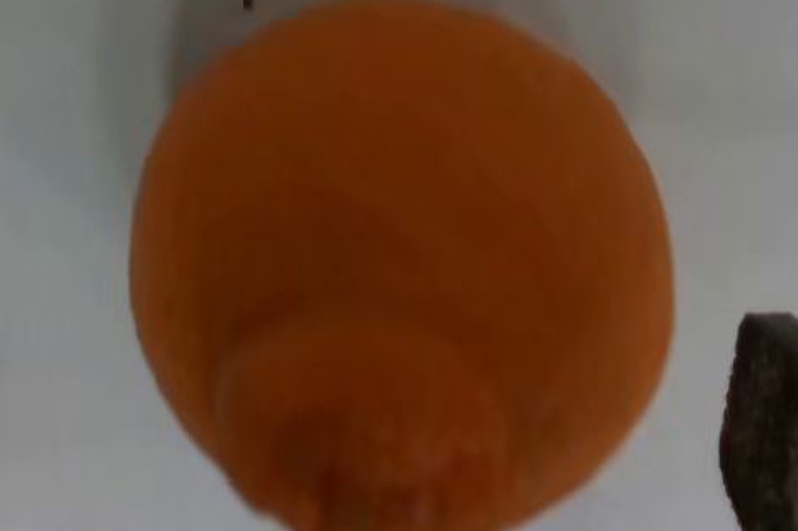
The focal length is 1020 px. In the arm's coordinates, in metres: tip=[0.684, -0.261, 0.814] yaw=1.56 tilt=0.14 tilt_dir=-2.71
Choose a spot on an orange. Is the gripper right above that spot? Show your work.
Orange: at (399, 262)
Where the gripper would land: (334, 397)
Offset right in the picture ≈ 0.008 m
Offset up in the picture ≈ 0.012 m
Picture right, in the arm's axes = (cos(yaw), sin(yaw)) = (cos(1.56), sin(1.56)) = (0.011, 1.000)
Picture up, in the arm's axes = (-sin(yaw), cos(yaw)) = (-1.000, 0.011)
Move = offset right × picture right + offset up × picture up = 0.008 × (0.011, 1.000) + 0.012 × (-1.000, 0.011) = (-0.012, 0.008) m
Goal = tip + move = (0.684, -0.261) + (-0.012, 0.008) = (0.672, -0.253) m
Length of the move = √((-0.012)² + 0.008²) = 0.014 m
Lined up (within 0.02 m)? 0.014 < 0.02, so yes
